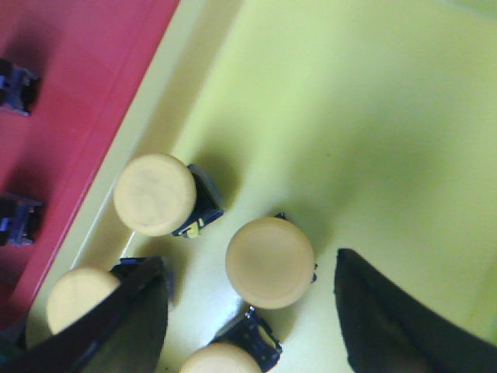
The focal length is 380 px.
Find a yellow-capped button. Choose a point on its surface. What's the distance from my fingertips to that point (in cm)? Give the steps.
Where the fingertips would meet: at (255, 282), depth ≈ 11.7 cm
Yellow-capped button: at (269, 256), depth ≈ 16.6 cm
Ahead = object depth - fingertip depth = 16.6 - 11.7 = 4.9 cm
Right of the fingertips ≈ 0.7 cm
Down from the fingertips ≈ 0.2 cm
Distance = sqrt(ahead^2 + right^2 + down^2) = sqrt(4.9^2 + 0.7^2 + 0.2^2) = 5.0 cm
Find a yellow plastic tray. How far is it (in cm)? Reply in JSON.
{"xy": [344, 116], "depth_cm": 23.7}
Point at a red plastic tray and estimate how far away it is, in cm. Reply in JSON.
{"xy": [90, 48], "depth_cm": 27.0}
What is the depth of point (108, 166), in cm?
22.9
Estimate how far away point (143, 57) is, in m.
0.233
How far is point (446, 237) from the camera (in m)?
0.220
